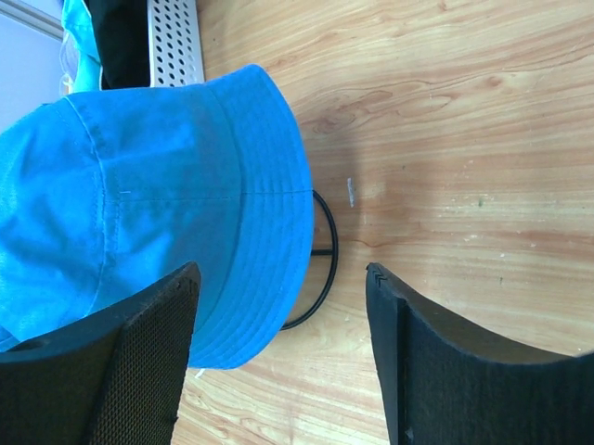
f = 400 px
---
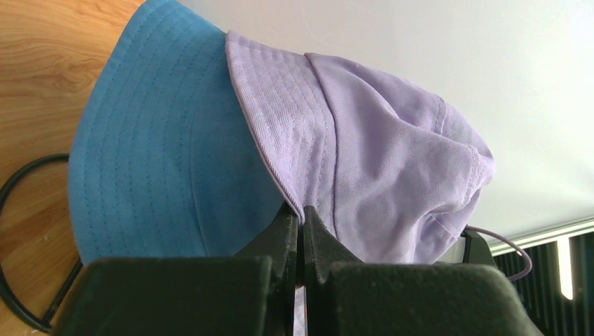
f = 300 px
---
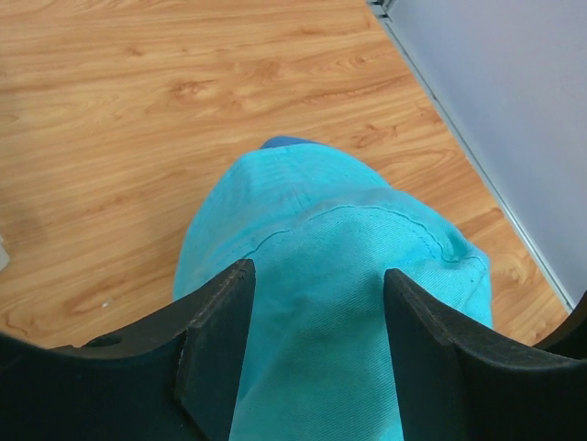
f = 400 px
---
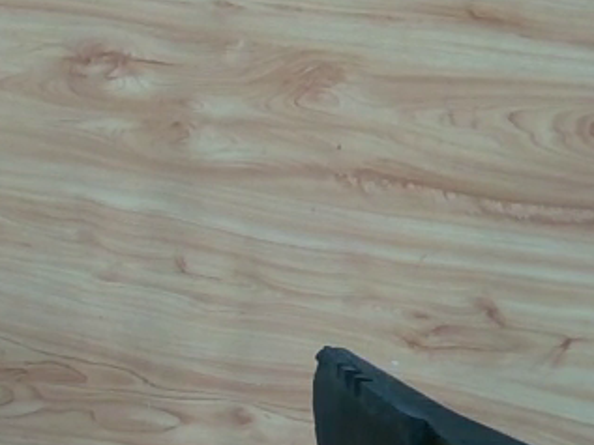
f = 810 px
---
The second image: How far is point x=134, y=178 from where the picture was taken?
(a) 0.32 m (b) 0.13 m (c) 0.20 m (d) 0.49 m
(b) 0.13 m
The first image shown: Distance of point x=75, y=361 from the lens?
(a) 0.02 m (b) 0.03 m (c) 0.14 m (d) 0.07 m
(d) 0.07 m
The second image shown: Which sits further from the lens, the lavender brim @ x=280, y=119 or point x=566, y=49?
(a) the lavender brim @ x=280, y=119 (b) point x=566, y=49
(b) point x=566, y=49
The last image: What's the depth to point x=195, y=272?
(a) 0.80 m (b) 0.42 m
(b) 0.42 m
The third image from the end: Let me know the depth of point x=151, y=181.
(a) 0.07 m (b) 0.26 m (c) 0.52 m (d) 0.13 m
(d) 0.13 m
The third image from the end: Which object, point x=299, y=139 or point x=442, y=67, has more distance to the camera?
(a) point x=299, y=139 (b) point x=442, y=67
(b) point x=442, y=67
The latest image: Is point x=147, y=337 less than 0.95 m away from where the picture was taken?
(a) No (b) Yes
(b) Yes
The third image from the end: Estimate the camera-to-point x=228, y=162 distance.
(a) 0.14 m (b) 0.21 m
(a) 0.14 m
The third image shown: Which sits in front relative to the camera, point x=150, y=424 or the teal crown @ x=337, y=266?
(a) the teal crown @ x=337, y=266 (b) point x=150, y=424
(b) point x=150, y=424
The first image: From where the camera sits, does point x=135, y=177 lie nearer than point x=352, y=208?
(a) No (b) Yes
(b) Yes
